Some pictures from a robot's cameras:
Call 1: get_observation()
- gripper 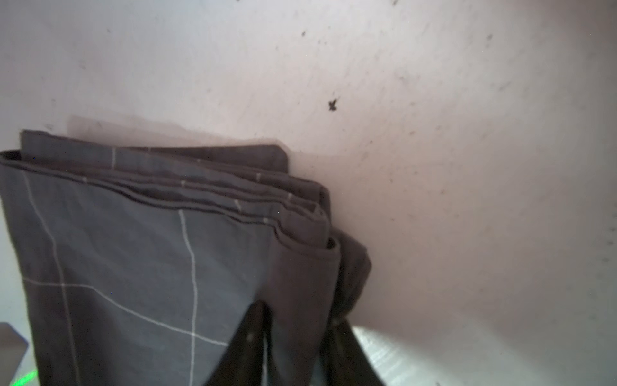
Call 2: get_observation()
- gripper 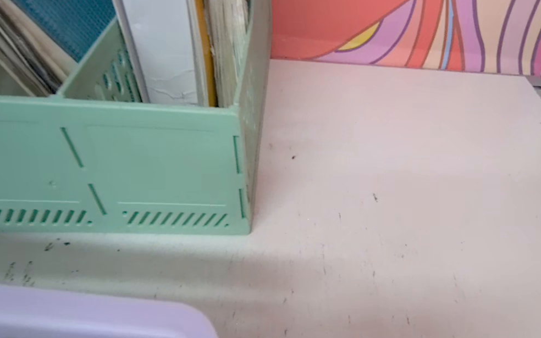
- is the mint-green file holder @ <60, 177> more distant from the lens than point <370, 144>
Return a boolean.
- False
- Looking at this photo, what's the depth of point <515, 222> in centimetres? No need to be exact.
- 25 centimetres
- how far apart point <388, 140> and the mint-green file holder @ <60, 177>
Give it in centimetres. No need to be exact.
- 23 centimetres
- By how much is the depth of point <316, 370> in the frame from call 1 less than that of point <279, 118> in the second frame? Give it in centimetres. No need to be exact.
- 26 centimetres
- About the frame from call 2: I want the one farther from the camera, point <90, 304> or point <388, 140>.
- Point <388, 140>
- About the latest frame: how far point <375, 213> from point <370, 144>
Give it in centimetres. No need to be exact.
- 7 centimetres
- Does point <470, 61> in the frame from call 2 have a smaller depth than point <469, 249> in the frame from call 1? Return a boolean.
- False
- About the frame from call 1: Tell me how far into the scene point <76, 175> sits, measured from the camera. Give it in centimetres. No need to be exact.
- 10 centimetres
